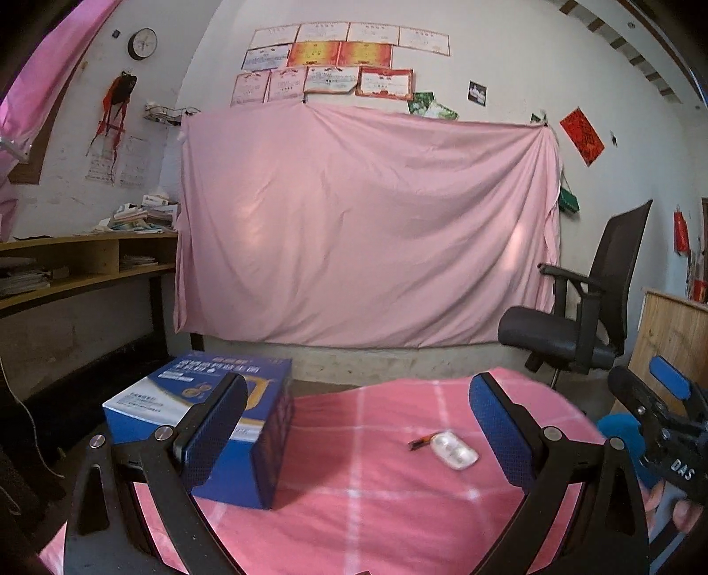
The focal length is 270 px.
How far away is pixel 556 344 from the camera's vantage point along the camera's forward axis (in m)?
0.605

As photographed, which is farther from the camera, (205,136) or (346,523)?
(205,136)

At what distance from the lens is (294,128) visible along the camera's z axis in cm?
102.3

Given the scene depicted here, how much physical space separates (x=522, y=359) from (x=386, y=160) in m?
1.224

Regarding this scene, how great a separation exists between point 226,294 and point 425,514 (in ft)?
3.867

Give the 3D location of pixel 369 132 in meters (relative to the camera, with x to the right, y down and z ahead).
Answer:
(0.060, -0.733, 1.032)

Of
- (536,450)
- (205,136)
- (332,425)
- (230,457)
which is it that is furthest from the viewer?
(205,136)

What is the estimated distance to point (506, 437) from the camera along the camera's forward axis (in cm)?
6.9

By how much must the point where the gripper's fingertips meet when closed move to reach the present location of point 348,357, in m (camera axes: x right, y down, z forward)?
(-0.031, 0.239, 1.131)

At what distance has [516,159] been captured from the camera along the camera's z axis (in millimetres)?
1008

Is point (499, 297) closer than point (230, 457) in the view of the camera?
No

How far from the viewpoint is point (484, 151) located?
1.020 meters

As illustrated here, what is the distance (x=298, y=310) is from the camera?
117.4 centimetres

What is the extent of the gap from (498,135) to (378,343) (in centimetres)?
116.2

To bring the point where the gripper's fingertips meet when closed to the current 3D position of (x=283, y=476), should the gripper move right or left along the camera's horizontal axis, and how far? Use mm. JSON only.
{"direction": "left", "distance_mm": 62}

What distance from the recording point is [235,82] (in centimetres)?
98.5

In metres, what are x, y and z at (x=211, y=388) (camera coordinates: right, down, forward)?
(-0.128, 0.079, 0.208)

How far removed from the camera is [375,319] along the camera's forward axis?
3.863ft

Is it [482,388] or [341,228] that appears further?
[341,228]

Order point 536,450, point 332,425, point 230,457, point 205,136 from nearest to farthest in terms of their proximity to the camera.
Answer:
1. point 536,450
2. point 230,457
3. point 332,425
4. point 205,136

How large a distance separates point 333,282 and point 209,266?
566mm

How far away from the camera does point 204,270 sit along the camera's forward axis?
1.081 meters

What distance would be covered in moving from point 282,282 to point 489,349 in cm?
104.8

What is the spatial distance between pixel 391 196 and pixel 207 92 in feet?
3.913

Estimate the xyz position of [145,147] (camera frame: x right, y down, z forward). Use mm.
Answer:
(-1050, -754, 887)

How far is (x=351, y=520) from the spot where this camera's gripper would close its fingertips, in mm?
131

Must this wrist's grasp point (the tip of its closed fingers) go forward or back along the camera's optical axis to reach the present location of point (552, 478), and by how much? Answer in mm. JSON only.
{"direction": "back", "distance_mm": 88}
